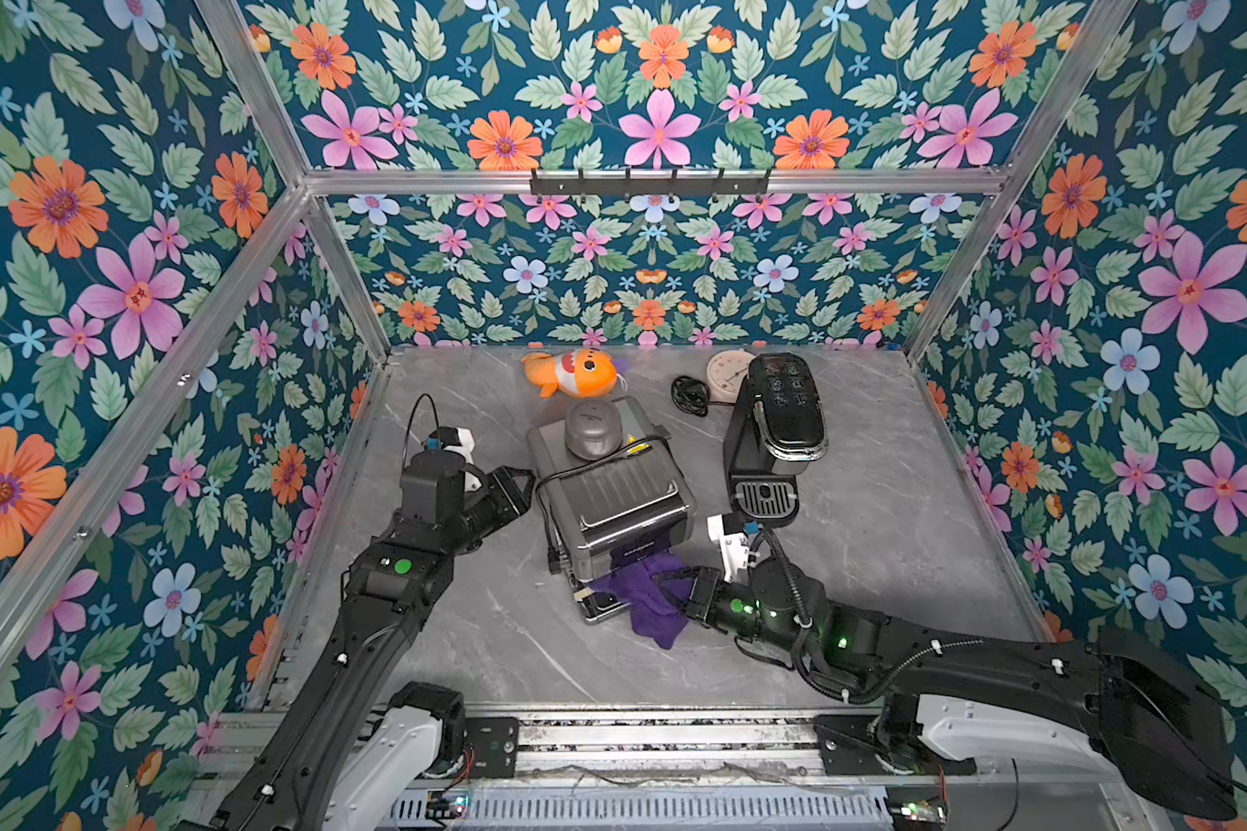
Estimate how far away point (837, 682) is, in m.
0.588
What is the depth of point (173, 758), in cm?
70.1
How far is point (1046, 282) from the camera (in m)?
0.893
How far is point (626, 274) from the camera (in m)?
1.121
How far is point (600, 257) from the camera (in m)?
1.091
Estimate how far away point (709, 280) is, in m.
1.131
